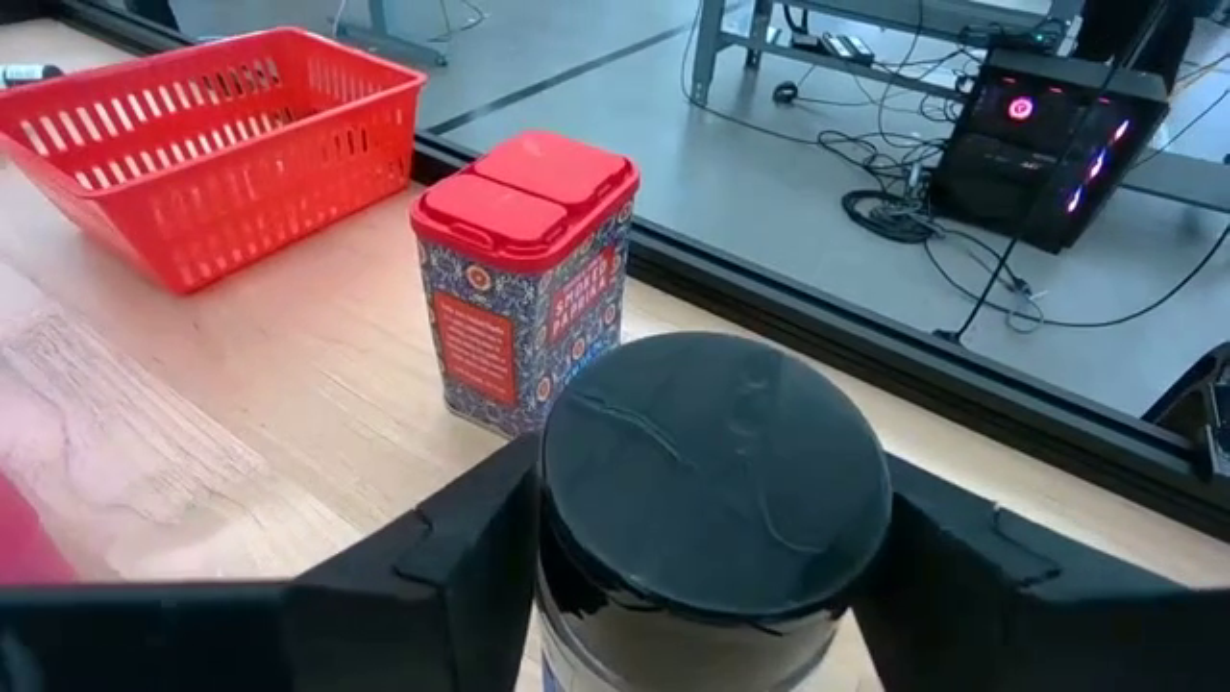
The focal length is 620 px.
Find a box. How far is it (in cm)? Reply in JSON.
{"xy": [519, 223], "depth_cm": 16.7}
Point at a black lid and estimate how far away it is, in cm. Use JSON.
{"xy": [715, 477], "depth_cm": 7.5}
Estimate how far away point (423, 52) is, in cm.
278.9
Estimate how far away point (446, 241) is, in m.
0.169
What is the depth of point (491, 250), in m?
0.164
